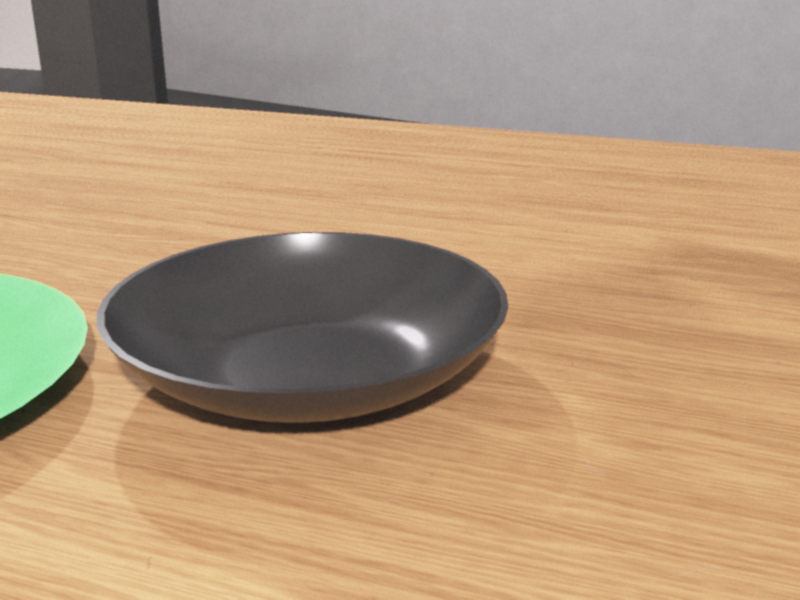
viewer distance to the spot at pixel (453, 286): 16.9 inches.
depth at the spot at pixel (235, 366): 15.7 inches.
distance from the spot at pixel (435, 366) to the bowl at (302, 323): 5.0 inches.
